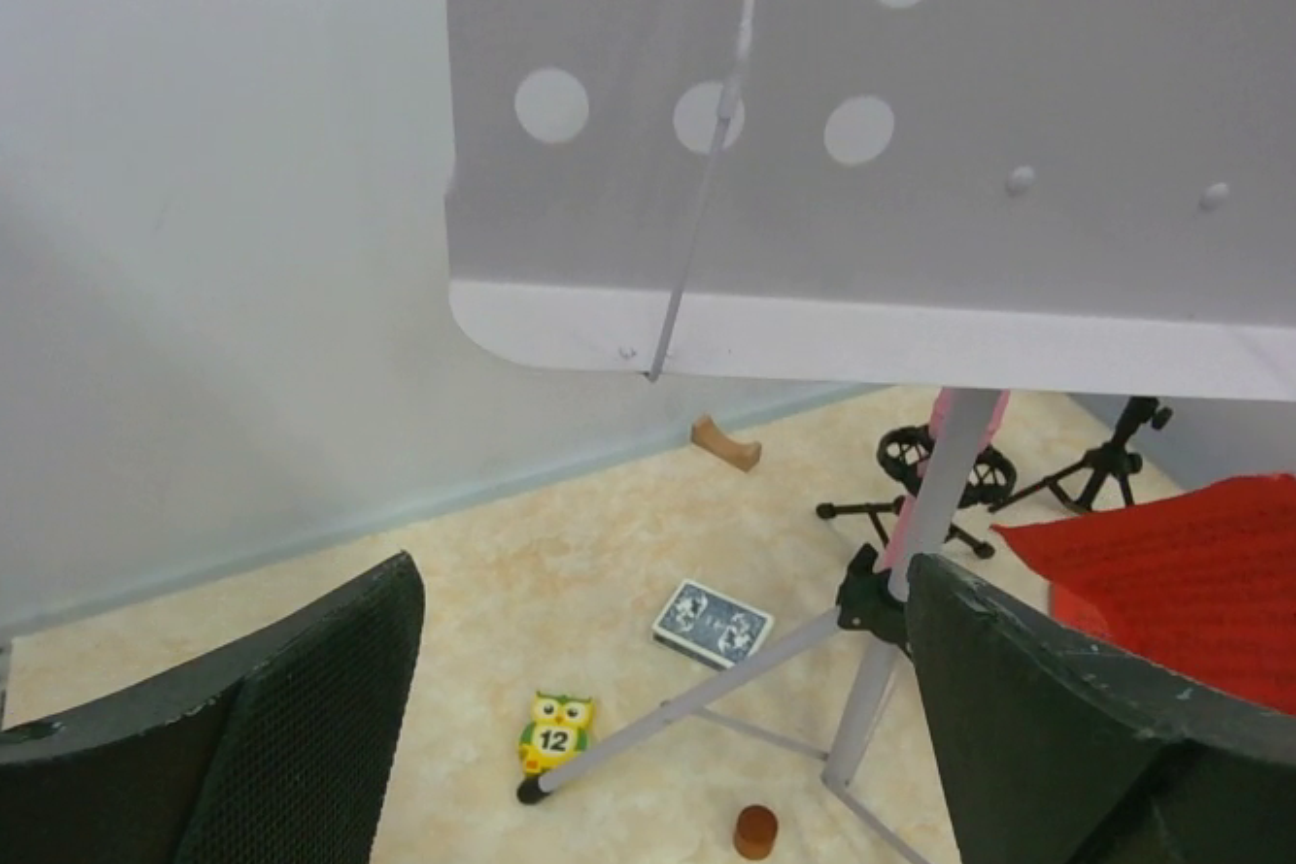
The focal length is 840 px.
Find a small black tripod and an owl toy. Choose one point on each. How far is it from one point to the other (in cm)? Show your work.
Small black tripod: pixel (1112, 461), depth ≈ 78.8 cm
Owl toy: pixel (562, 713), depth ≈ 65.7 cm
Gap in the image plane ≈ 54.0 cm
Depth gap = 78.8 - 65.7 = 13.1 cm
Straight-line distance = sqrt(gap in the image plane^2 + depth gap^2) = sqrt(54.0^2 + 13.1^2) = 55.6 cm
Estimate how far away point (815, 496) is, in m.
0.87
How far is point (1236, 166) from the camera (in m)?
0.25
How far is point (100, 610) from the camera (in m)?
0.74
